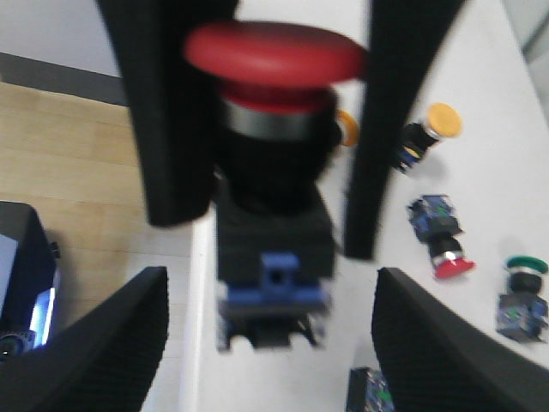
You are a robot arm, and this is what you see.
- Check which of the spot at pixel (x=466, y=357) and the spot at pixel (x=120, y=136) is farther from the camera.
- the spot at pixel (x=120, y=136)
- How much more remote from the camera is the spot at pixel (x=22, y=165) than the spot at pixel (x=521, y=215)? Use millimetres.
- 598 mm
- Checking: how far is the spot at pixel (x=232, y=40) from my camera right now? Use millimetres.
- 79 mm
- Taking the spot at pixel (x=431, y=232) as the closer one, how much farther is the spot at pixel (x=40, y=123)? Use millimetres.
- 744 mm
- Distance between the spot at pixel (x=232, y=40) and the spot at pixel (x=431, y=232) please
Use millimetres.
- 378 mm
